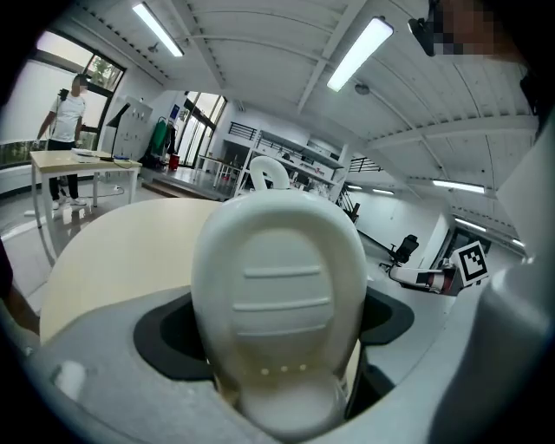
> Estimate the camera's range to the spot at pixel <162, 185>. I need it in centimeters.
I'd say 238.4 cm.
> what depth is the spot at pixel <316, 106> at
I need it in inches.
That's 84.9 in.
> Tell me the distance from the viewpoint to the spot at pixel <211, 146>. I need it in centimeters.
Somewhere near 577.3 cm.
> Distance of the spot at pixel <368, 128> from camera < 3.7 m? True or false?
true
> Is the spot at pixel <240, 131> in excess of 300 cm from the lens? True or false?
true
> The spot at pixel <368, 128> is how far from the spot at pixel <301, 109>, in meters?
About 1.486 m.
